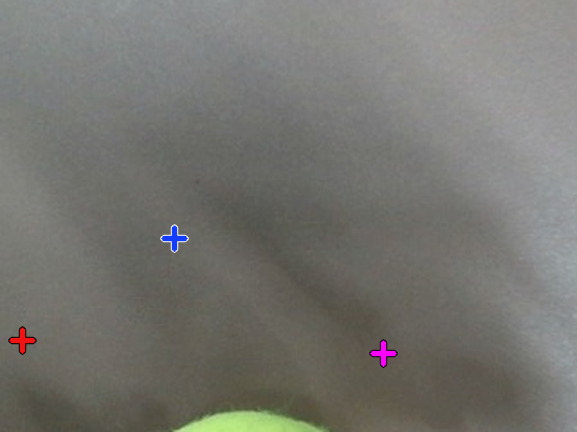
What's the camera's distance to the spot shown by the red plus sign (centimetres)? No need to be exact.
20

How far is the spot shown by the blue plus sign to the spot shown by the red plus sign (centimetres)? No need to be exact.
5

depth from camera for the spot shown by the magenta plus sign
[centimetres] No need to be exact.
18

